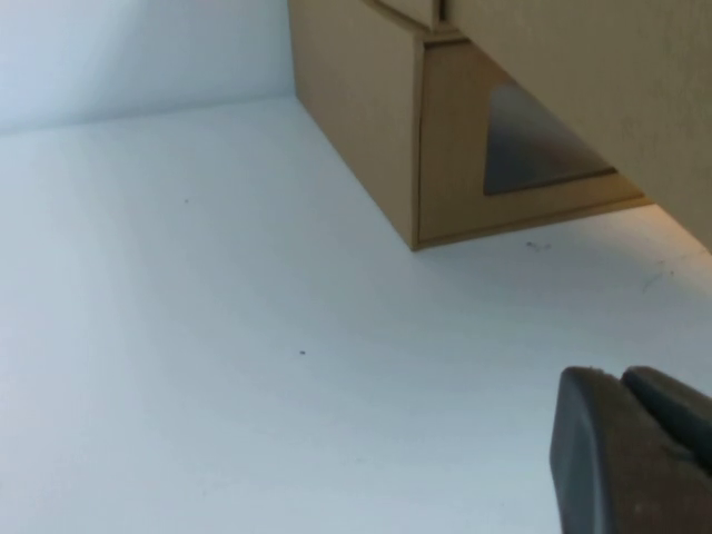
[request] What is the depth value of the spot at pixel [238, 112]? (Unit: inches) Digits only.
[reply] 22.8
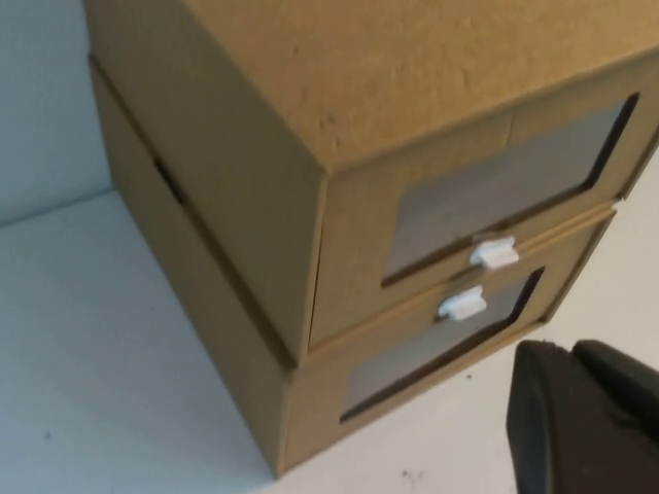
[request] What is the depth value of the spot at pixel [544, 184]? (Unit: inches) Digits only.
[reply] 12.3
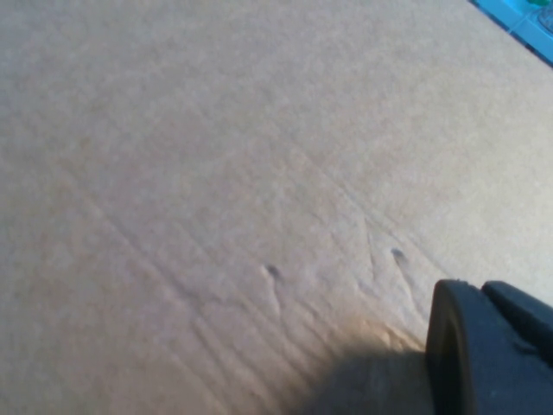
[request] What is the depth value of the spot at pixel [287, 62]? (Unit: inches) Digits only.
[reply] 6.8
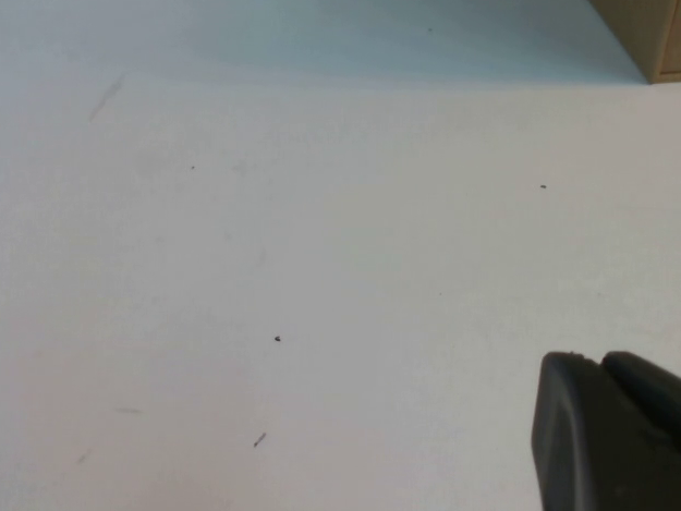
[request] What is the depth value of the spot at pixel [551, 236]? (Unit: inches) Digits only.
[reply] 11.4
